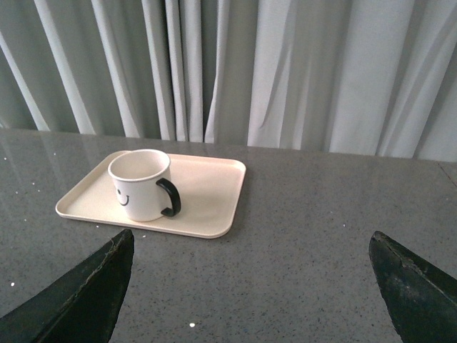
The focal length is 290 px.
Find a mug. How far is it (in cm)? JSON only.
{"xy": [146, 192], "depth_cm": 42.8}
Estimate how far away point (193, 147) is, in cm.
70.0
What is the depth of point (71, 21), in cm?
62.6
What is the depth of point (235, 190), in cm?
53.8
